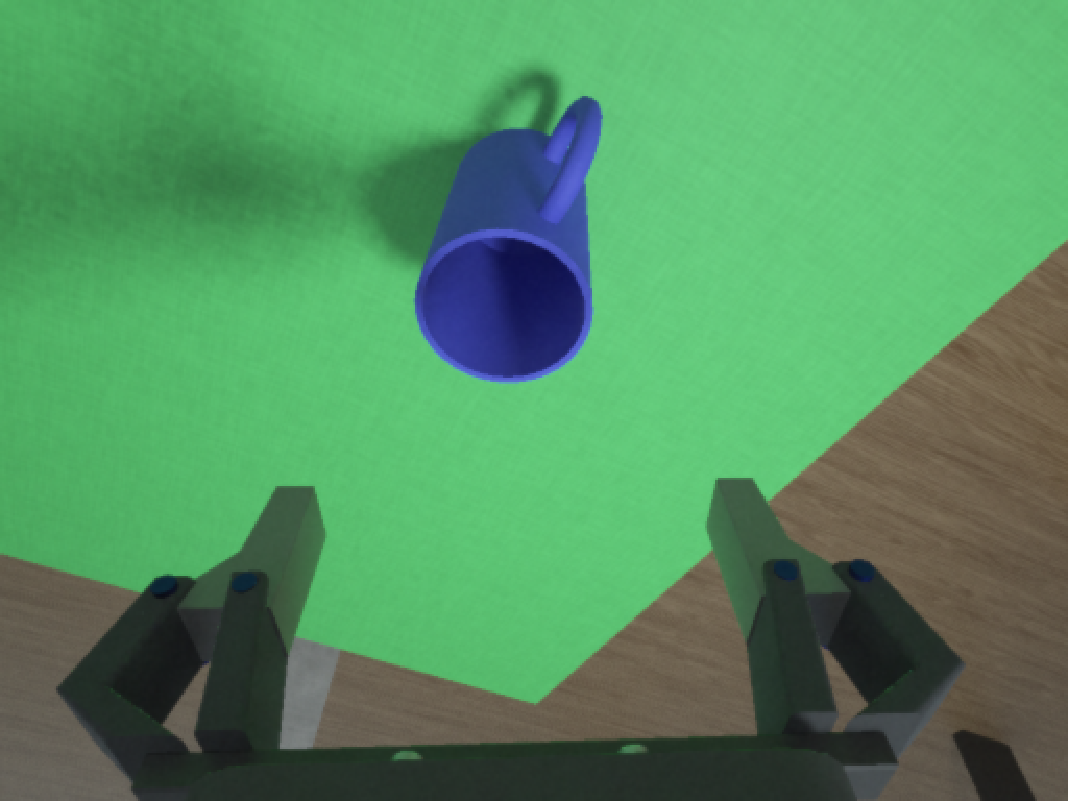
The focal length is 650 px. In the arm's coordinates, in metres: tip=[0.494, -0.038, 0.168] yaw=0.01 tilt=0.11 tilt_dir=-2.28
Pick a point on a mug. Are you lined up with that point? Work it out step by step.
Mug: pixel (514, 282)
Going straight down, the gripper lands at: (543, 168)
Offset right in the picture ≈ -0.013 m
Offset up in the picture ≈ -0.049 m
Picture right, in the arm's axes = (cos(yaw), sin(yaw)) = (cos(0.01), sin(0.01)) = (1.000, 0.010)
Picture up, in the arm's axes = (-sin(yaw), cos(yaw)) = (-0.010, 1.000)
Move = offset right × picture right + offset up × picture up = -0.013 × (1.000, 0.010) + (-0.049) × (-0.010, 1.000) = (-0.013, -0.049) m
Target = tip + move = (0.494, -0.038) + (-0.013, -0.049) = (0.481, -0.087) m
Length of the move = √((-0.013)² + (-0.049)²) = 0.051 m
Lined up (within 0.02 m)? 0.051 ≥ 0.02, so no
